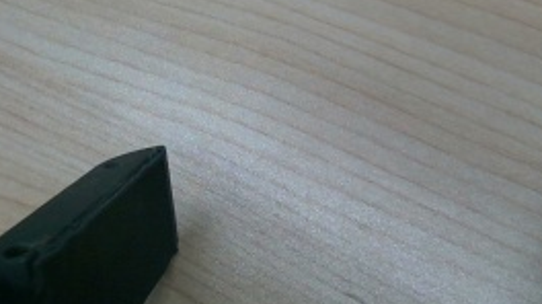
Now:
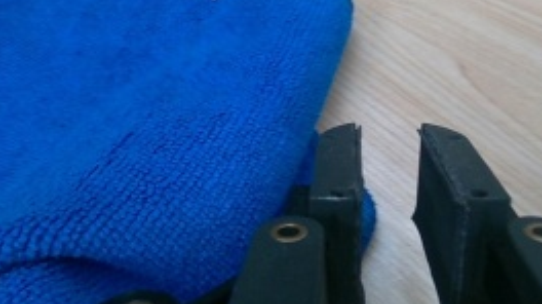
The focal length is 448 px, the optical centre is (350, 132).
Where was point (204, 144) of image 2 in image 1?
out of view
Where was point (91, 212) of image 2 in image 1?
out of view
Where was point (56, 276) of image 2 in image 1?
out of view
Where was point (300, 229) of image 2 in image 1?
on the gripper
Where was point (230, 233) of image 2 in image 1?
out of view
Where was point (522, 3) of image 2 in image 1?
out of view
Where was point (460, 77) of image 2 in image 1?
out of view
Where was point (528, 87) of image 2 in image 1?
out of view
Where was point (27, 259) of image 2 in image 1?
out of view
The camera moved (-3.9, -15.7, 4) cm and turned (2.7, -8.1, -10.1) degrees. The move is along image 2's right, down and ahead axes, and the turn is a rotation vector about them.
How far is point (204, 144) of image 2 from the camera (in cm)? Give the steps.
Same point in image 1: out of view, so can't triangulate
Estimated depth ≈ 11.2 cm
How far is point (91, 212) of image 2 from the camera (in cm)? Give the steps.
Same point in image 1: out of view, so can't triangulate
Estimated depth ≈ 9.2 cm
